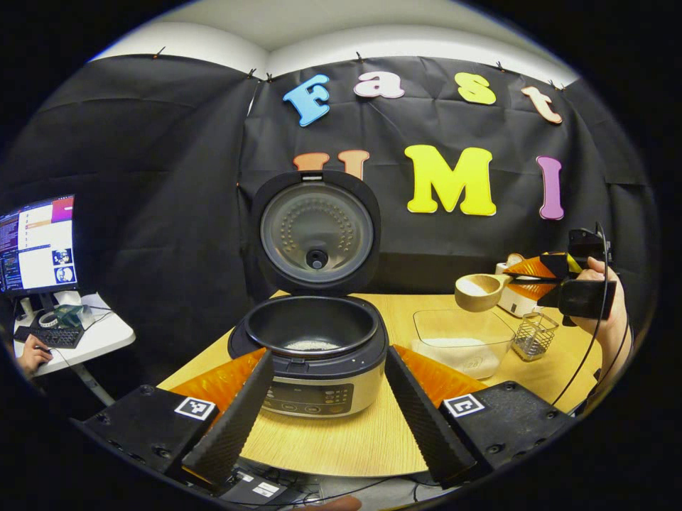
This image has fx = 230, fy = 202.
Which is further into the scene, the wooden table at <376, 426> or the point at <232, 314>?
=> That's the point at <232, 314>.
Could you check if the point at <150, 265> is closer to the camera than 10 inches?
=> No.
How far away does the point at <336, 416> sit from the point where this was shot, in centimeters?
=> 21.6 centimeters or so.
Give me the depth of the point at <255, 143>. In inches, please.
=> Depth: 33.1 inches.
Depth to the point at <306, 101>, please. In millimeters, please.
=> About 786 millimeters from the camera.
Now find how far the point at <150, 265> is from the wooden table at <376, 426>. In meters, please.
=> Looks like 0.855 meters.
